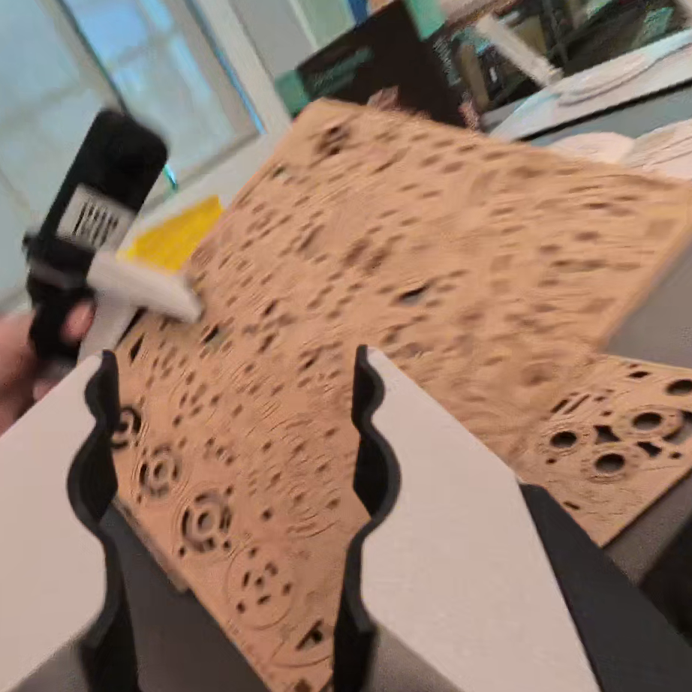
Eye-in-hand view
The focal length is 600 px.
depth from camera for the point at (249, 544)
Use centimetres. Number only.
18.1
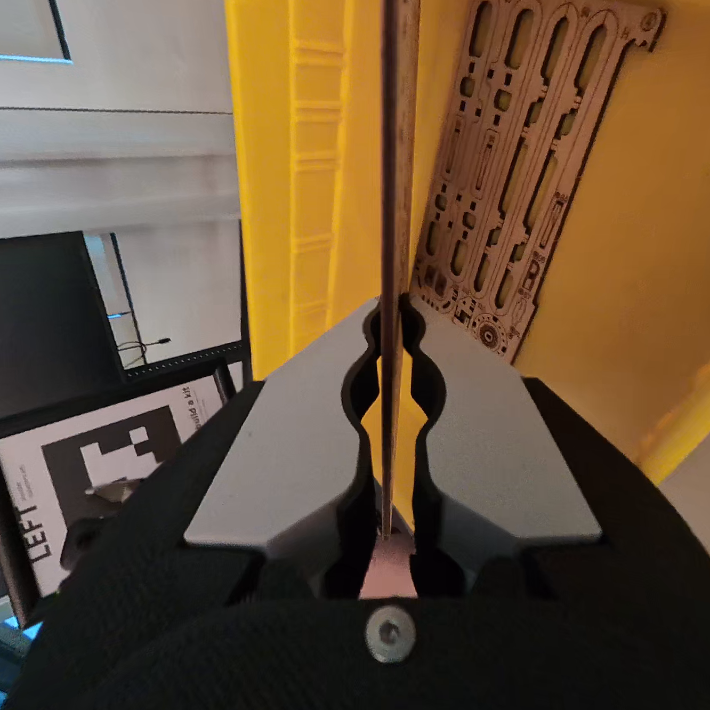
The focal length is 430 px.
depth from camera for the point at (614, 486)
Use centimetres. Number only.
6.8
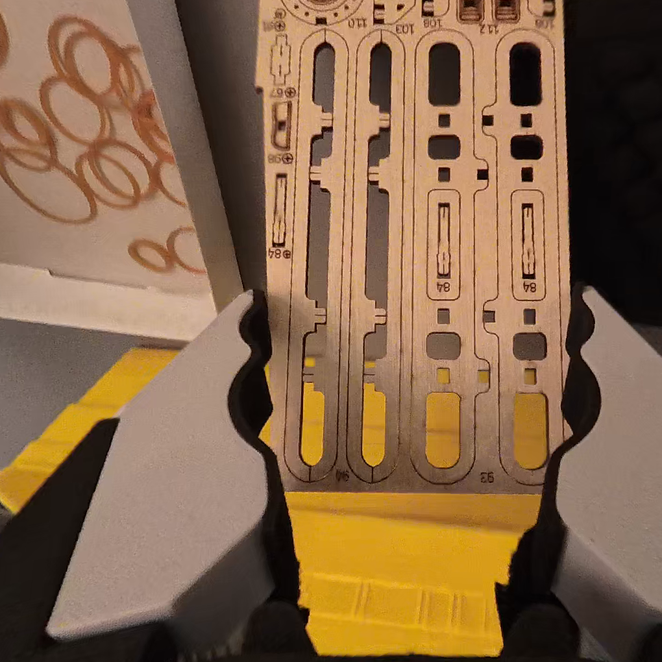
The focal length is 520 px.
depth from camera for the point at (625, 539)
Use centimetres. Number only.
6.3
